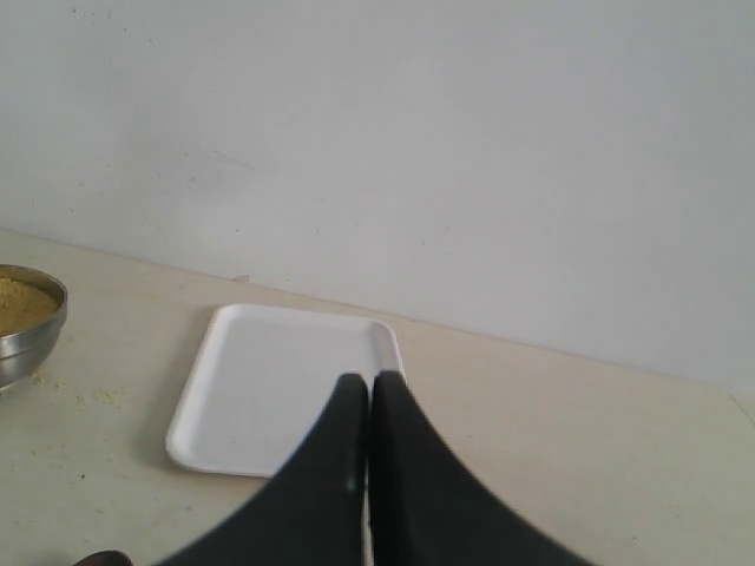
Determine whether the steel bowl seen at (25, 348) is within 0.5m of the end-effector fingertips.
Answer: Yes
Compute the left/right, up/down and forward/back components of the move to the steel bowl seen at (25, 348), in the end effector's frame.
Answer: Left 0.256m / down 0.143m / forward 0.287m
